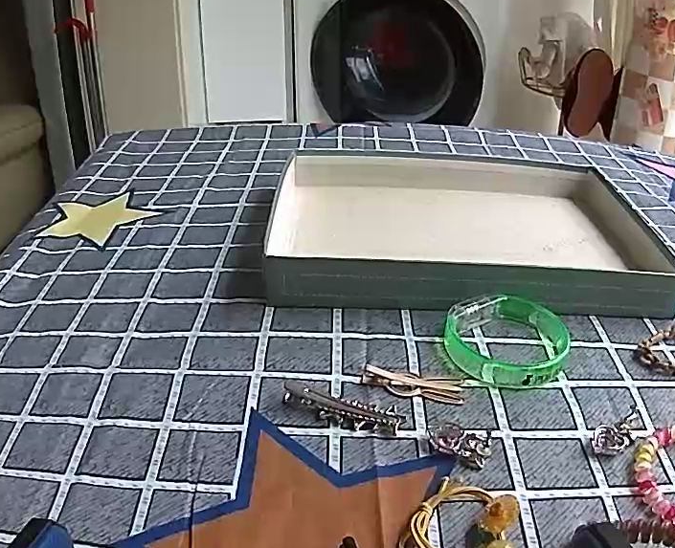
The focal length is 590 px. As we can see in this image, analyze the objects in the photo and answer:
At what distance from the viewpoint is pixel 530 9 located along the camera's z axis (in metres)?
1.520

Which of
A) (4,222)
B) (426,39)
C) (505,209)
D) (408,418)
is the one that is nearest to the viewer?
(408,418)

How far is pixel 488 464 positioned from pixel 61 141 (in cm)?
145.3

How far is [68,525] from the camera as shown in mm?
225

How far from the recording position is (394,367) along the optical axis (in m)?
0.322

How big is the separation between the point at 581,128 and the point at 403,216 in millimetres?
1150

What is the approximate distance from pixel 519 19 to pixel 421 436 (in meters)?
1.569

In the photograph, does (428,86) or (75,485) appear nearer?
(75,485)

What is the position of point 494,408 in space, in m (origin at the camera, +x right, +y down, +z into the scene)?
(0.082, 0.069, 0.295)

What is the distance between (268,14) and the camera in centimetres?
155.2

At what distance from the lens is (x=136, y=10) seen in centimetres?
122.5

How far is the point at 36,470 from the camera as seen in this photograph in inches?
9.91

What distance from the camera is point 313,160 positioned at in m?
0.540

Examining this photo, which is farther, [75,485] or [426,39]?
[426,39]

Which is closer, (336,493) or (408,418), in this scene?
(336,493)

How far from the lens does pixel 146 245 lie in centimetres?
45.6

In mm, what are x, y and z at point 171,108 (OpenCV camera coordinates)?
(-393, -408, 1355)

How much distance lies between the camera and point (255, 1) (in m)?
1.531

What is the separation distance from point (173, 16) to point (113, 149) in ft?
2.476

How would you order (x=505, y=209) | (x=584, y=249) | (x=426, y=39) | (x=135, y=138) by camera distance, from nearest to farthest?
(x=584, y=249) → (x=505, y=209) → (x=135, y=138) → (x=426, y=39)

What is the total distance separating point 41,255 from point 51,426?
0.216 m

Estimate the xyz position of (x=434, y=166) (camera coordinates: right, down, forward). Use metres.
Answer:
(0.089, -0.101, 0.540)

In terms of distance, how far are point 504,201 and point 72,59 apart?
1.190 m
